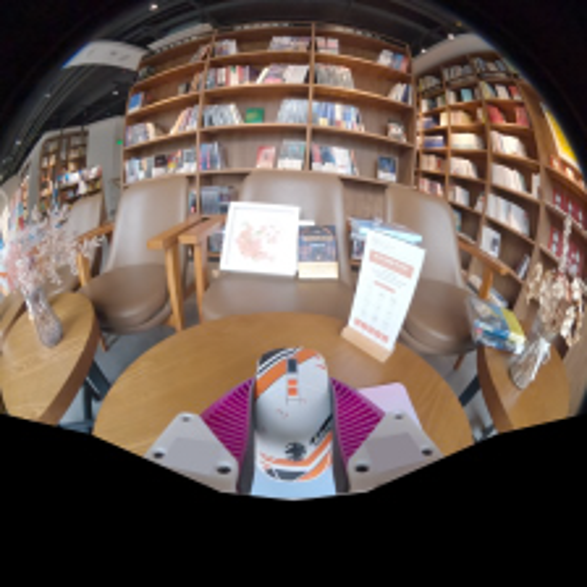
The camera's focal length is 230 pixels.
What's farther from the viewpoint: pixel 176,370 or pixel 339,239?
Pixel 339,239
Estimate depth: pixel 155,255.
91.2 cm
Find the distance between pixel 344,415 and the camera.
10.2 cm
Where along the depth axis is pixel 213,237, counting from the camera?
161.6 cm
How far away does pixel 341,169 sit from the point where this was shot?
152.5 cm
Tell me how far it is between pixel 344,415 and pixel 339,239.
85.6 cm
